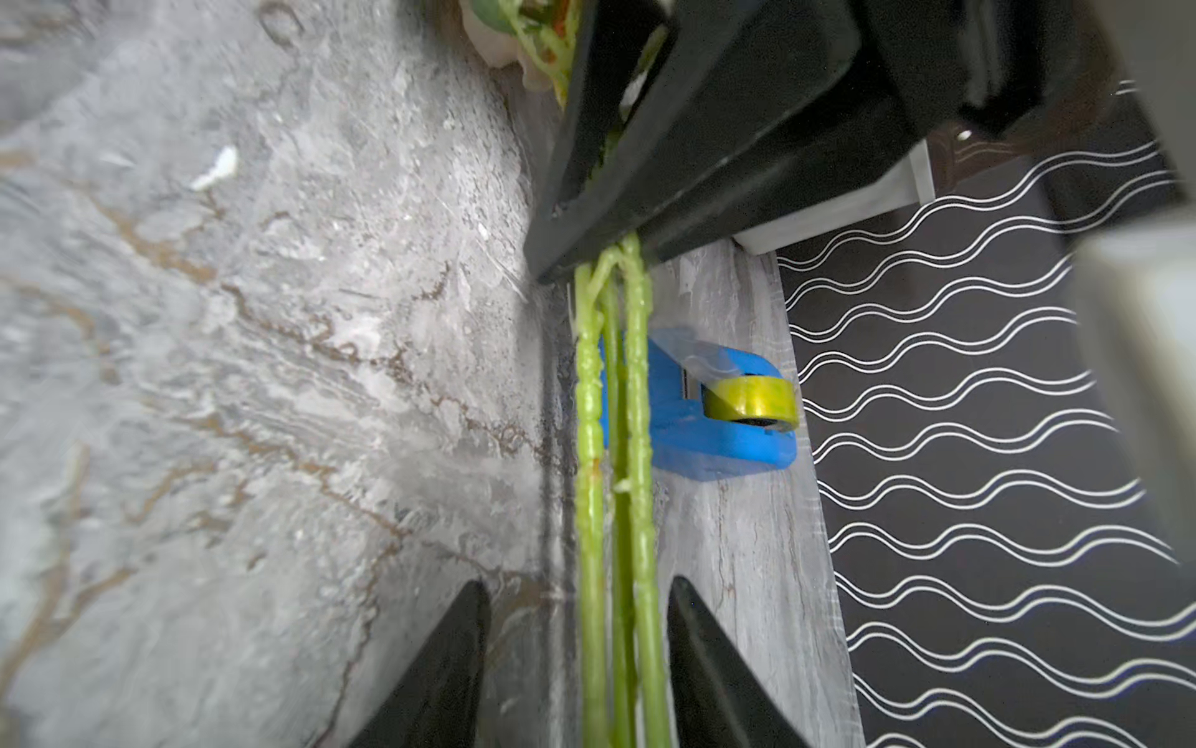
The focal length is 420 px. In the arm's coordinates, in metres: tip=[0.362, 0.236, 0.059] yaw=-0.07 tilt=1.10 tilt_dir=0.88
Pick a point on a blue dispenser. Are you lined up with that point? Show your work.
Blue dispenser: pixel (725, 439)
Spot straight below the gripper: (582, 605)
Offset right in the picture ≈ 0.107 m
Offset up in the picture ≈ 0.052 m
Picture right, in the arm's axes = (cos(yaw), sin(yaw)) = (cos(-0.07), sin(-0.07)) = (0.998, -0.070)
Picture up, in the arm's axes = (-sin(yaw), cos(yaw)) = (0.070, 0.998)
Move = offset right × picture right + offset up × picture up = 0.107 × (0.998, -0.070) + 0.052 × (0.070, 0.998) = (0.110, 0.044) m
Goal = tip + move = (0.362, 0.236) + (0.110, 0.044) = (0.472, 0.280) m
Distance to move = √(0.110² + 0.044²) = 0.118 m
Lined up (within 0.02 m)? 0.118 ≥ 0.02, so no
